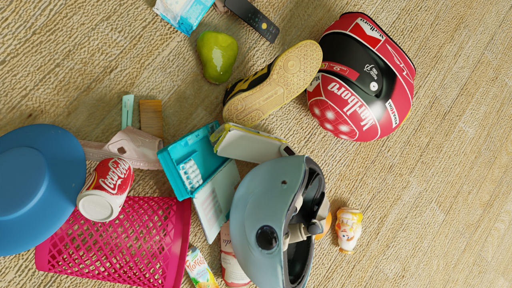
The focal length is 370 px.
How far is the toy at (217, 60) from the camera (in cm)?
77.7
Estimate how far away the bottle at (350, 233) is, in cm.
89.9
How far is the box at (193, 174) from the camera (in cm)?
69.7
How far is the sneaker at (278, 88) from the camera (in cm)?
76.9
